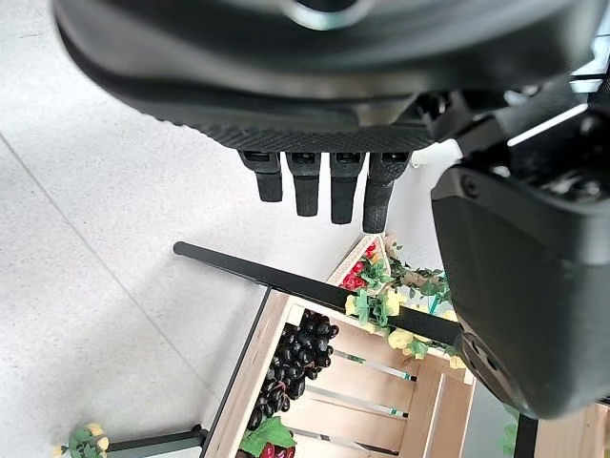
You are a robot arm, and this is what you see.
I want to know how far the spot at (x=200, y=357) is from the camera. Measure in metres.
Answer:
0.748m
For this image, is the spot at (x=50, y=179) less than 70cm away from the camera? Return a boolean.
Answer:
true
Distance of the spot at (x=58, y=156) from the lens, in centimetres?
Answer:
47.0cm
